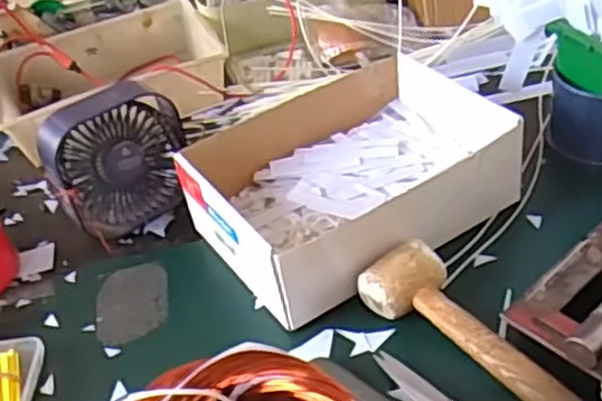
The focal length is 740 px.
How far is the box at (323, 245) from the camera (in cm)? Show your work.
Edges: (232, 272), (511, 110)
Actual size ≈ 27.3 cm
Size in the image = √((511 - 232)² + (272 - 110)²) = 323 px
Distance = focal length · actual size / size in the image = 740 · 27.3 / 323 = 62.5 cm
